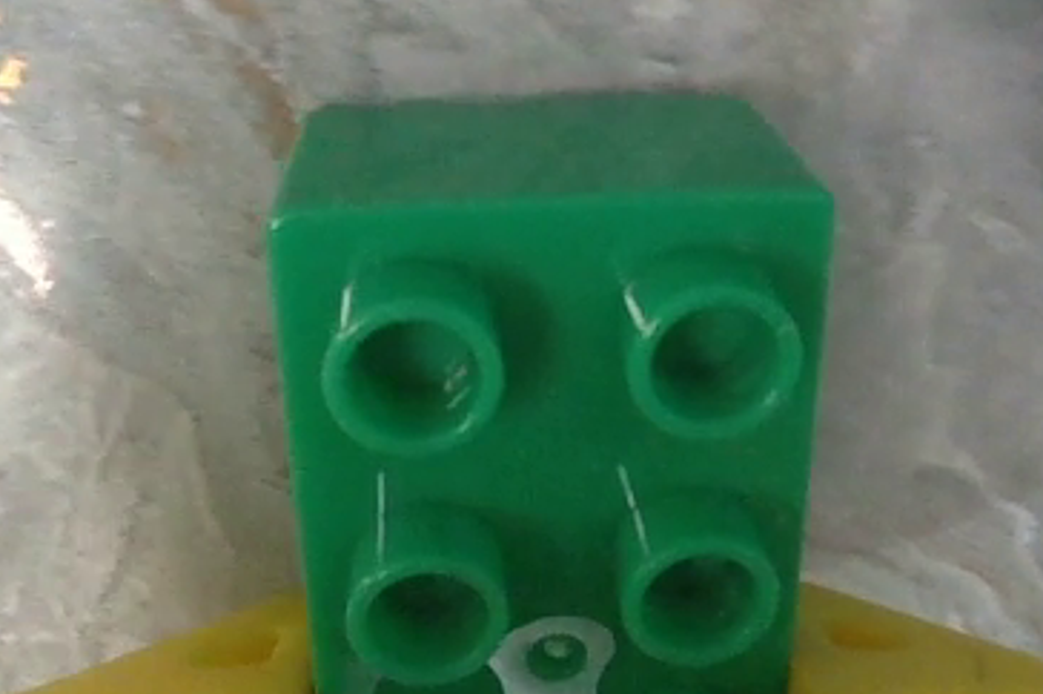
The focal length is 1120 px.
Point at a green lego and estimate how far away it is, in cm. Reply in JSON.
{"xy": [551, 299], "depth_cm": 6.4}
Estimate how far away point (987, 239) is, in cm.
9.0
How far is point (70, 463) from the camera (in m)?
0.086
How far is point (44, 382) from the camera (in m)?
0.083
